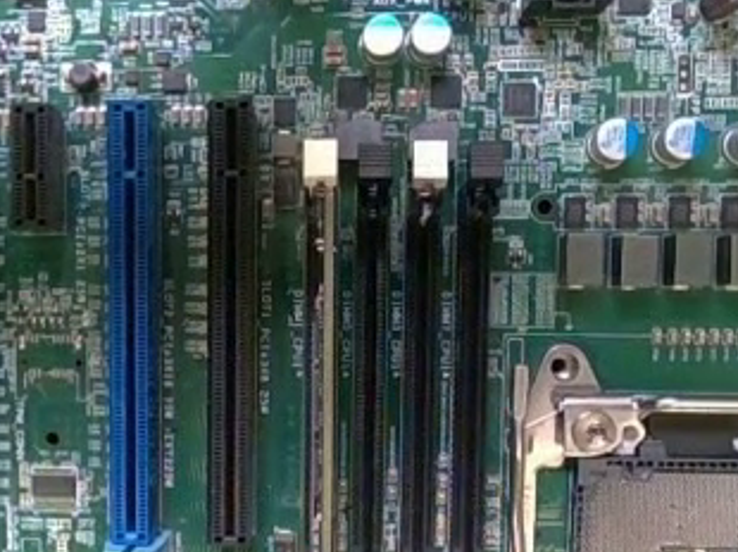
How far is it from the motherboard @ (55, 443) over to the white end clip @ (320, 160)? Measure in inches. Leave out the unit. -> 3.3
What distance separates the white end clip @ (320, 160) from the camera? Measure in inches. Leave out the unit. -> 7.1
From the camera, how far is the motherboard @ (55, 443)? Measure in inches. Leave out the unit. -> 7.6
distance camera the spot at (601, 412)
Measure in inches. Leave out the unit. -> 7.6
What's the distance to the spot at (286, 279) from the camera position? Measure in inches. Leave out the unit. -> 7.7
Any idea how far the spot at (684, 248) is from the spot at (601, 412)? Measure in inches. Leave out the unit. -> 1.4
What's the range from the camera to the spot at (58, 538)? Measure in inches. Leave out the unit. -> 7.6
